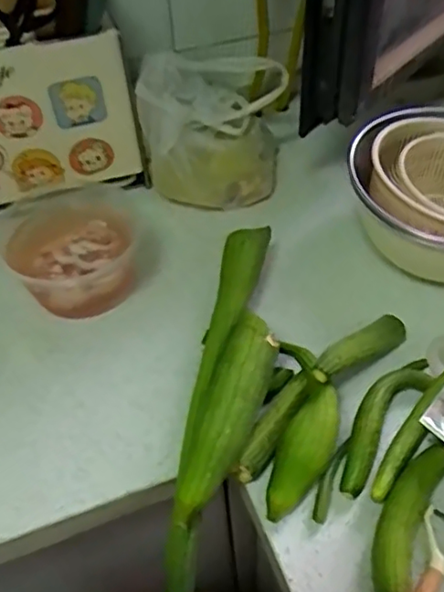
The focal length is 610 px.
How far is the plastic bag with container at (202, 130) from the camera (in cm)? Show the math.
Edge pixels: (211, 59), (211, 209)
Actual size ≈ 20.7 cm
Size in pixels = 209 - 59 = 150 px
Depth = focal length × actual size / size in pixels = 610 × 20.7 / 150 = 84.2 cm
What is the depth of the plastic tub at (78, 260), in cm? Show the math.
Edge pixels: (0, 250), (138, 251)
Actual size ≈ 17.1 cm
Size in pixels = √((138 - 0)² + (251 - 250)²) = 138 px
Depth = focal length × actual size / size in pixels = 610 × 17.1 / 138 = 75.6 cm
